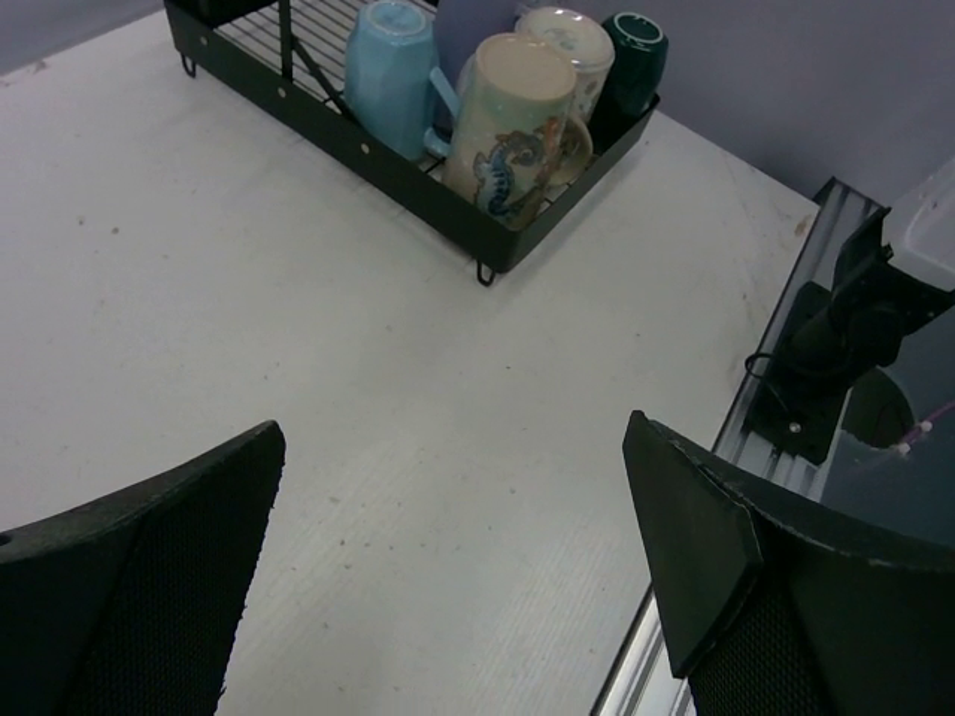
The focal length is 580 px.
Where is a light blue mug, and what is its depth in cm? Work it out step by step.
Pixel: (393, 70)
Endpoints: (346, 77), (433, 82)
Apparent size = sqrt((433 - 346)^2 + (82 - 77)^2) = 87 px
Real size ≈ 7.0 cm
Distance = focal length * real size / apparent size = 580 * 7.0 / 87 = 46.7 cm
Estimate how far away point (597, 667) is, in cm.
37.3
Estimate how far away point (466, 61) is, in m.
0.505
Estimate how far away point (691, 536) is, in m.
0.106
